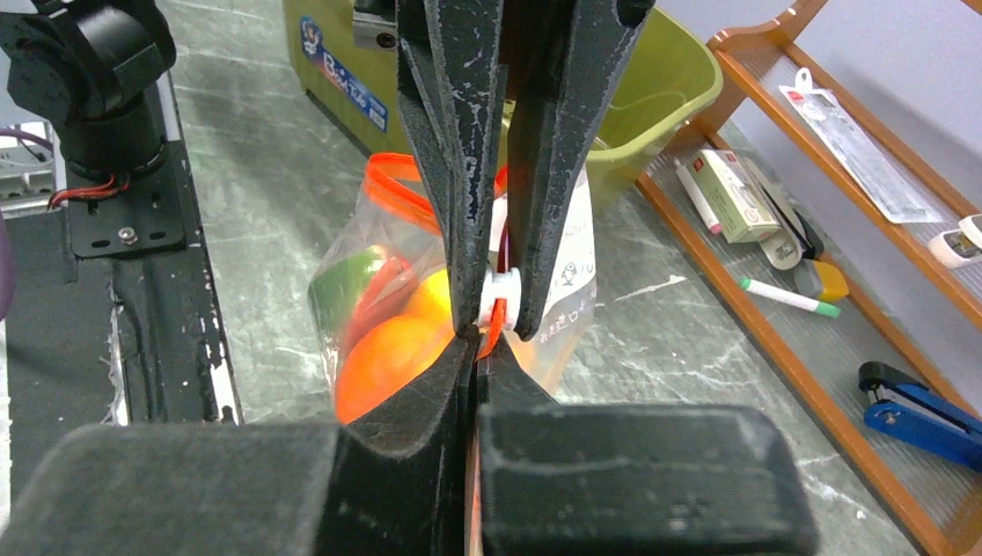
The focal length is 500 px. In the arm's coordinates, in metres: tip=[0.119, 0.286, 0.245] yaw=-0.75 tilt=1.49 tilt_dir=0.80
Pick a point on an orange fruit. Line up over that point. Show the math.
Orange fruit: at (400, 348)
Going straight down, the gripper lands at: (480, 338)
Offset right in the picture ~ -0.020 m
Offset up in the picture ~ 0.016 m
Picture right, in the arm's axes = (cos(yaw), sin(yaw)) = (cos(-0.75), sin(-0.75)) = (0.732, -0.682)
Picture up, in the arm's axes = (-sin(yaw), cos(yaw)) = (0.682, 0.732)
Move = offset right * picture right + offset up * picture up = -0.020 * (0.732, -0.682) + 0.016 * (0.682, 0.732) = (-0.004, 0.025) m
Target = tip + move = (0.119, 0.286) + (-0.004, 0.025) = (0.115, 0.311) m
Length of the move = sqrt((-0.004)**2 + 0.025**2) = 0.025 m
Lined up to begin with (within 0.02 m)? 0.025 >= 0.02, so no
